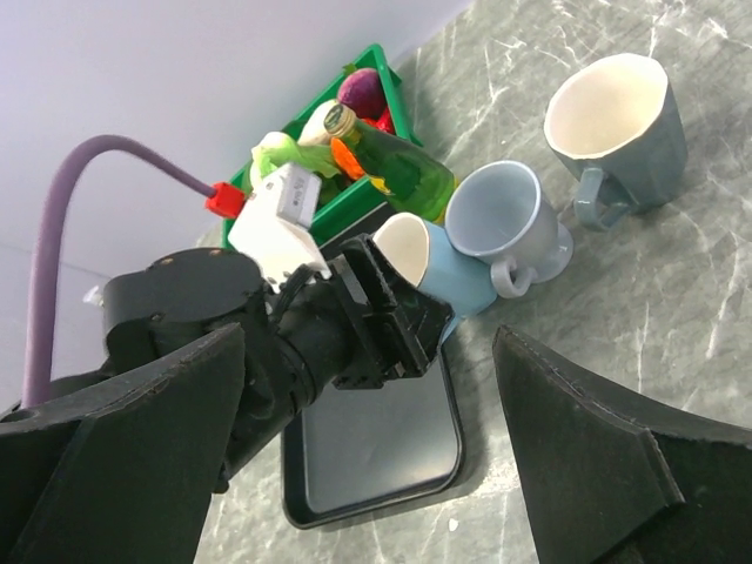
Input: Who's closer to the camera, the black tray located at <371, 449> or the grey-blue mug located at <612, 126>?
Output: The grey-blue mug.
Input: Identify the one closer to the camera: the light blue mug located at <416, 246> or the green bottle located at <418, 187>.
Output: The light blue mug.
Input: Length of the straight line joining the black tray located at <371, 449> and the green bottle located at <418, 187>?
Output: 27.5 cm.
